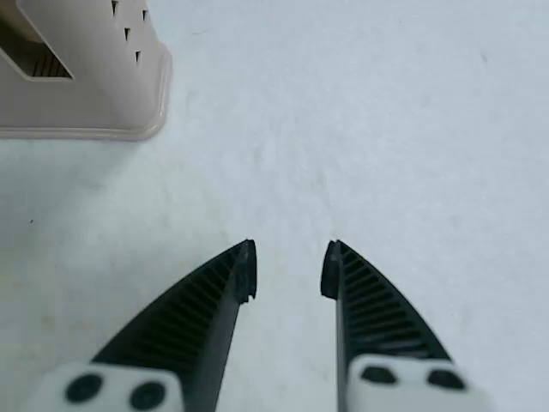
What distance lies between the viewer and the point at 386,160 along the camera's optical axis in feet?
0.767

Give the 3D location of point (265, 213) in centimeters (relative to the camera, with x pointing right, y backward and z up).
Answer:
(-0.2, -22.3, -0.7)

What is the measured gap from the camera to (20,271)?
211 millimetres

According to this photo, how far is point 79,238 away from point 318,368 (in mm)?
147

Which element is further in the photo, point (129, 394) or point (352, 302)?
point (352, 302)

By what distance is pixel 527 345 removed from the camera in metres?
0.202

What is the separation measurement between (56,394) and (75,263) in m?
0.158

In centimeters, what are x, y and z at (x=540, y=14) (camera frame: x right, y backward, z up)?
(18.8, -26.8, 13.0)

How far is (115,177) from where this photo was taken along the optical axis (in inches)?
9.00

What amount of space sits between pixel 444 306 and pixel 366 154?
9.5 centimetres

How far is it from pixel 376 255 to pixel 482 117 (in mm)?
113

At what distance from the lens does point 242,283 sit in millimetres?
124

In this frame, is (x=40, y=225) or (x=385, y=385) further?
(x=40, y=225)

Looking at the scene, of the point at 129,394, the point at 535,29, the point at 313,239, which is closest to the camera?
the point at 129,394

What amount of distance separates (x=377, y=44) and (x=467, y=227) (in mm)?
131

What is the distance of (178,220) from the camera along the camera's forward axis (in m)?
0.221

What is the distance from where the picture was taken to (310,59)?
25.5 centimetres

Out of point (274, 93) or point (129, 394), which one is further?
point (274, 93)

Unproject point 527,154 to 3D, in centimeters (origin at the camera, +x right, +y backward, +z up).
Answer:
(15.5, -23.5, 2.8)

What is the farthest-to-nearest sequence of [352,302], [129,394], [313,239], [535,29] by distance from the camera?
[535,29] > [313,239] > [352,302] > [129,394]

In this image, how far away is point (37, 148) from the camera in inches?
9.21

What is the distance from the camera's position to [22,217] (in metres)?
0.221

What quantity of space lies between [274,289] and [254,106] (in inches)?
4.46
